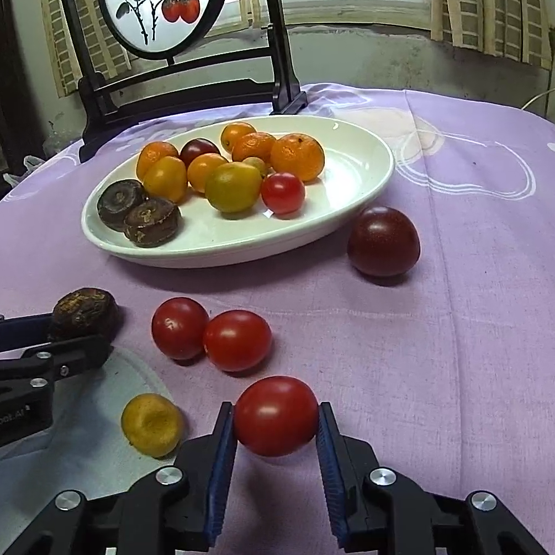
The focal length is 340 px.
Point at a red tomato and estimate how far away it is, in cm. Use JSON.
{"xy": [275, 416], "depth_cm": 10.5}
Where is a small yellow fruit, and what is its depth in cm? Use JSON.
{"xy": [152, 424], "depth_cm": 12.8}
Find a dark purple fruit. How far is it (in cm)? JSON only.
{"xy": [383, 239], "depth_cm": 16.9}
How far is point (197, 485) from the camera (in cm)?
7.6
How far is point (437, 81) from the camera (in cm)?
73.1
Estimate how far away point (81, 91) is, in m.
0.404
